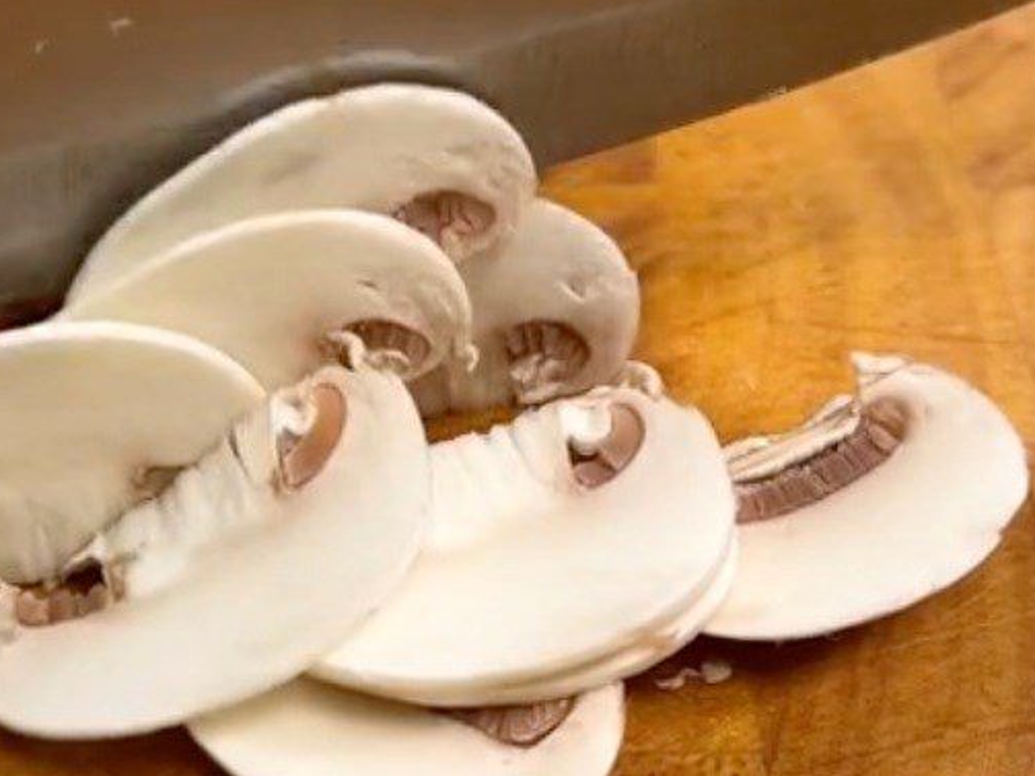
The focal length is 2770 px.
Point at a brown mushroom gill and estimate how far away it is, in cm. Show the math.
Location: (813, 466)
Opposite edges: (735, 503), (904, 422)
Span in pixels = sqrt((904 - 735)**2 + (503 - 422)**2) = 187 px
Actual span ~ 1.8 cm
Distance from the camera = focal length * actual span / span in pixels = 2770 * 1.8 / 187 = 26.7 cm
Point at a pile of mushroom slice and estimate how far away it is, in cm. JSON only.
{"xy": [336, 507], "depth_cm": 25.6}
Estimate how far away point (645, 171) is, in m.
0.33
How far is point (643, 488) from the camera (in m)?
0.26
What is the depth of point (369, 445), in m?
0.26
